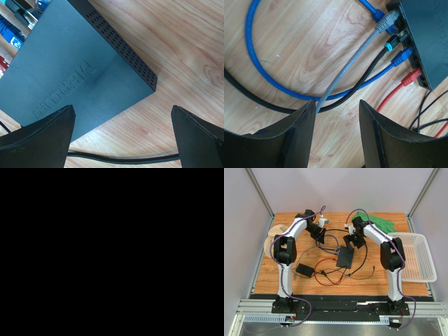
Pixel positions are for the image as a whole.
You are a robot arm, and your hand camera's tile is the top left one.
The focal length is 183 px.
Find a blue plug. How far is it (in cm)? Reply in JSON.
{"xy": [6, 29], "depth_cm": 15.4}
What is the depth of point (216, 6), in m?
0.124
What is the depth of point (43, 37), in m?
0.140
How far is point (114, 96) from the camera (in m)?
0.157
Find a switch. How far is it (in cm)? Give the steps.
Pixel: (72, 72)
Edges: (27, 38), (105, 121)
Size in the image = sqrt((105 - 27)^2 + (121 - 38)^2) = 114 px
Actual size: about 9.9 cm
Distance = focal length * actual size / size in the image = 183 * 9.9 / 114 = 15.9 cm
